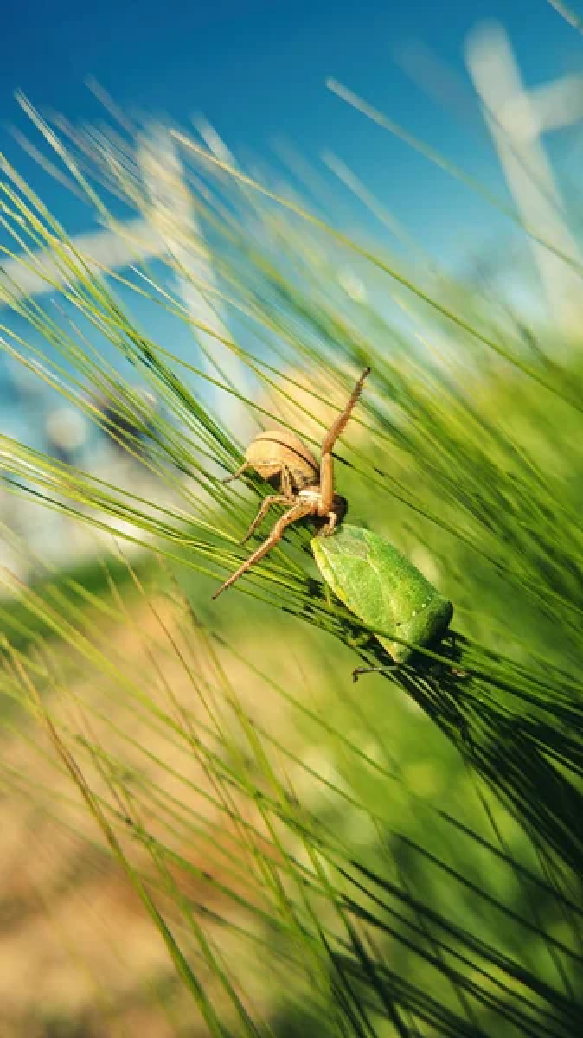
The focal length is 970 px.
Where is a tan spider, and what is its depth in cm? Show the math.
Location: (294, 481)
Edges: (215, 597), (365, 369)
Apparent span = sqrt((365 - 215)^2 + (597 - 369)^2) = 273 px
Physical span: about 2.0 cm
Distance = focal length * physical span / apparent span = 970 * 2.0 / 273 = 7.1 cm
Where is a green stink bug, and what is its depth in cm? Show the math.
Location: (383, 589)
Edges: (315, 537), (438, 642)
Apparent span = sqrt((438 - 315)^2 + (642 - 537)^2) = 162 px
Physical span: about 1.1 cm
Distance = focal length * physical span / apparent span = 970 * 1.1 / 162 = 6.6 cm
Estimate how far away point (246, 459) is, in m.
0.07
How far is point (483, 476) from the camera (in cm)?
7.2
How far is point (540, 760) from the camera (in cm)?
7.3
